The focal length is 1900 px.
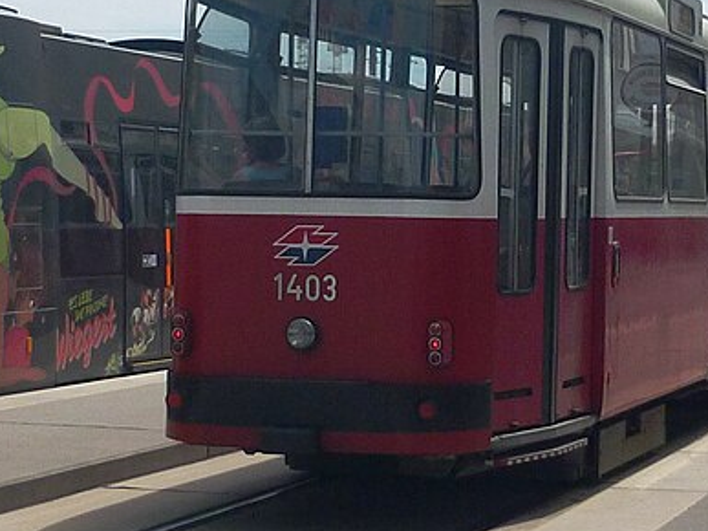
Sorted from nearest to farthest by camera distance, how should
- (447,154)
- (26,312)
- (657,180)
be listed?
(447,154) → (657,180) → (26,312)

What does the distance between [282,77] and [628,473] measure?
4100 millimetres

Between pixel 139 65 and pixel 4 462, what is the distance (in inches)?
284

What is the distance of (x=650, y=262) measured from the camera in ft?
39.4

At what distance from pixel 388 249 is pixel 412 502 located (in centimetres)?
228

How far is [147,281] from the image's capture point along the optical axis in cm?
1843

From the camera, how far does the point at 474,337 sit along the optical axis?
978 centimetres

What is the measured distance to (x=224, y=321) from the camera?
32.9 feet

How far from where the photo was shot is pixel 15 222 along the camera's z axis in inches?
633

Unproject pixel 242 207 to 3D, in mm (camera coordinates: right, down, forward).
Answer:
(-583, -302, 9970)

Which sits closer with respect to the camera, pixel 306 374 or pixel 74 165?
pixel 306 374

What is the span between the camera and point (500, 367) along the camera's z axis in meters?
9.96

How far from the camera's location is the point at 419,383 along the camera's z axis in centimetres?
968

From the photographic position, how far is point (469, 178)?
9.75 metres

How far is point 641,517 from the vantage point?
10.4 meters

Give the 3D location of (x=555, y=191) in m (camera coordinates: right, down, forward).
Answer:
(1.11, -0.41, 10.42)

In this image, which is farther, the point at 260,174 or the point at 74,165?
the point at 74,165

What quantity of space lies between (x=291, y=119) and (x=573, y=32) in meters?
1.82

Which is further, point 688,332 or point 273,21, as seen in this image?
point 688,332

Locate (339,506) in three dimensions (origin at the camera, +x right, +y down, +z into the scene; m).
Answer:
(-0.08, 1.42, 11.31)

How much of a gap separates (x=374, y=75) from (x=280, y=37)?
1.90 ft

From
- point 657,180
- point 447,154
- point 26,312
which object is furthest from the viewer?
point 26,312

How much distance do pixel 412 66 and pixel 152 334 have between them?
9443 mm
